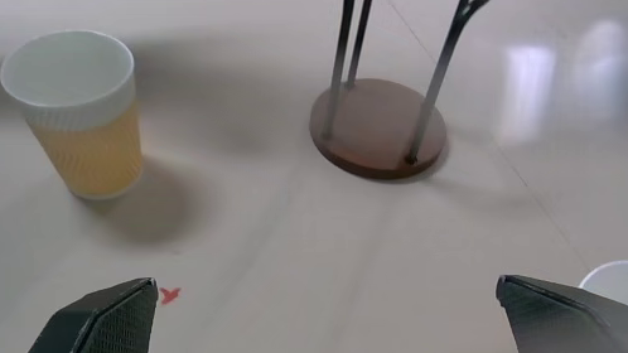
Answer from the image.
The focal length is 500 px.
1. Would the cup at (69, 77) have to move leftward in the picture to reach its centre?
no
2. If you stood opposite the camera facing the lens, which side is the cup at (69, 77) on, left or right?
right
